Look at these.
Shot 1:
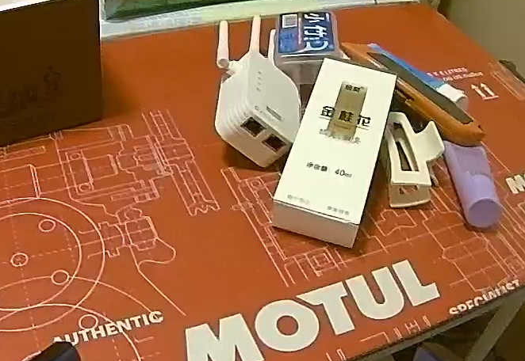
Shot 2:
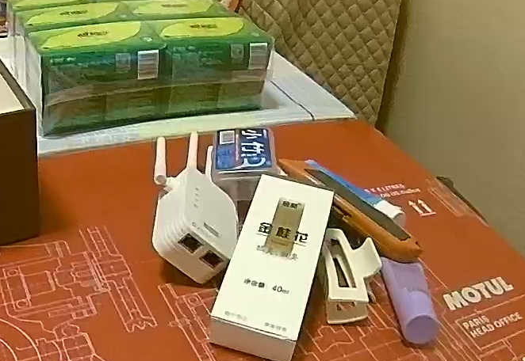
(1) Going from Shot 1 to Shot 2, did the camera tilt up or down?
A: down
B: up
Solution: B
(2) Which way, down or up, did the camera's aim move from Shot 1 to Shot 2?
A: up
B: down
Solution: A
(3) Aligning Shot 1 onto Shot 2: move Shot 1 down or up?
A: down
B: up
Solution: A
